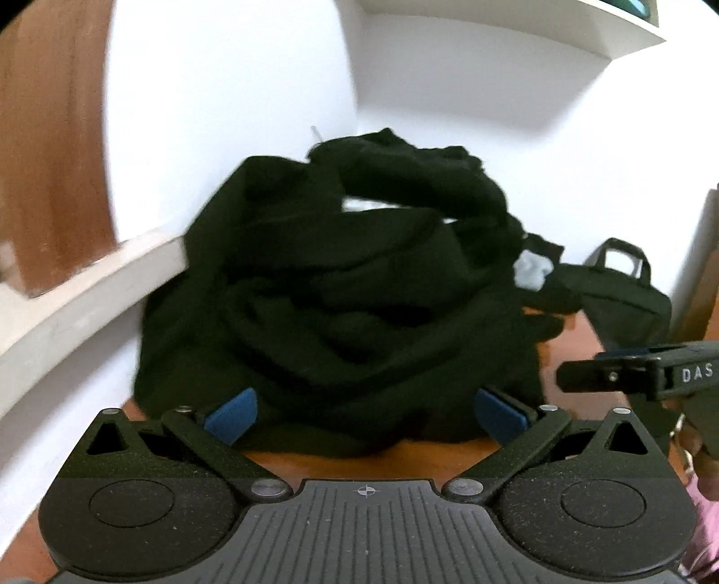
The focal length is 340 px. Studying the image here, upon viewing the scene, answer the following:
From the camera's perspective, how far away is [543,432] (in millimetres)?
78

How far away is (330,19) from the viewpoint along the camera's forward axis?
385 mm

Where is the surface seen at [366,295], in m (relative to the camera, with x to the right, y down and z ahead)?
(-0.001, -0.008, 0.228)

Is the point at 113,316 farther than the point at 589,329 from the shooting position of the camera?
No

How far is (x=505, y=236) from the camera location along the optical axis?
1.278 feet

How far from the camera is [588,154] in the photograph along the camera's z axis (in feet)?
1.79

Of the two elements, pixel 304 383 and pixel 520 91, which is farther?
pixel 520 91

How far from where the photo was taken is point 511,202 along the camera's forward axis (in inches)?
25.49

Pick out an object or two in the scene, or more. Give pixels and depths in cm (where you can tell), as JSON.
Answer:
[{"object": "pale window ledge", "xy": [68, 314]}, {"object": "black bag", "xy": [629, 292], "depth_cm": 58.9}]

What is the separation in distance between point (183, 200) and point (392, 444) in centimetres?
24.5

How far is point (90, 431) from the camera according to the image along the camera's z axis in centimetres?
6.4

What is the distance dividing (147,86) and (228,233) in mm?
139

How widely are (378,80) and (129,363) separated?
2.175 ft

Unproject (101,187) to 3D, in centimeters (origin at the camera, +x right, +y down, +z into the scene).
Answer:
(-15.9, -7.2, 14.5)

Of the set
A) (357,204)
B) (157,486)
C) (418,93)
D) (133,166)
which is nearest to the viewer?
(157,486)

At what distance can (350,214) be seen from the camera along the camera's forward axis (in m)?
0.26

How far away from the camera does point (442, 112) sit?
1.928 feet

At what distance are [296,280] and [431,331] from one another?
0.337 ft
